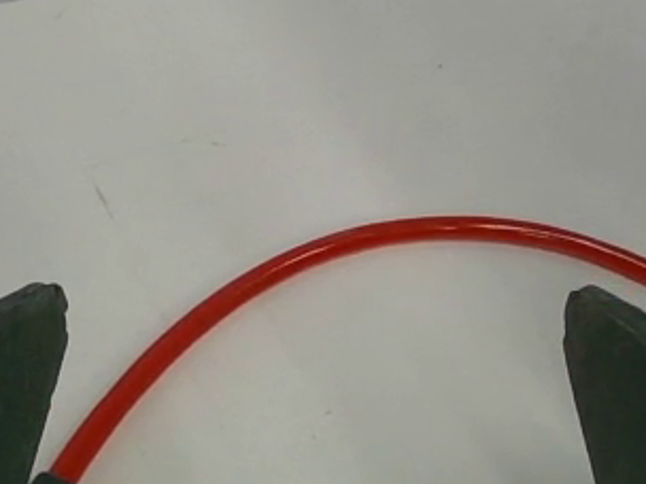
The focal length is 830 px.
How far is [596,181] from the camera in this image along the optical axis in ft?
1.64

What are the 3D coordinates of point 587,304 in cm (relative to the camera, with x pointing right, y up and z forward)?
(4.5, -1.1, 14.0)

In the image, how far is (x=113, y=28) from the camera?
0.54 meters

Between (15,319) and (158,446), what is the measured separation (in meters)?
0.24

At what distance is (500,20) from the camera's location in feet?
1.97

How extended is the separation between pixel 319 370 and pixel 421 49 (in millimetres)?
269

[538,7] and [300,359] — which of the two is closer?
[300,359]

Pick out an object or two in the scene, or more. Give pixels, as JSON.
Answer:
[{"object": "cable", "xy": [455, 228]}]

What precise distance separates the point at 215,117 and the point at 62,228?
0.12 metres

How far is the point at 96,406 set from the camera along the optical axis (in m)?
0.35

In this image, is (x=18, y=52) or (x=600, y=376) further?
(x=18, y=52)

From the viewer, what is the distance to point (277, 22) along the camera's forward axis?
0.56 m

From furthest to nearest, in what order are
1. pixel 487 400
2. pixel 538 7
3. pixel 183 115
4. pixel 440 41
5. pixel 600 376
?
pixel 538 7 → pixel 440 41 → pixel 183 115 → pixel 487 400 → pixel 600 376

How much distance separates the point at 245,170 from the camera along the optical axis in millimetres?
468

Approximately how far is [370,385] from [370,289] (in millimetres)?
55

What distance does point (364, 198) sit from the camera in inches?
18.36

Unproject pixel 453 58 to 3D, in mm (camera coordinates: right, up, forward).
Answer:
(90, 127, 562)

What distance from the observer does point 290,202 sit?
0.46m
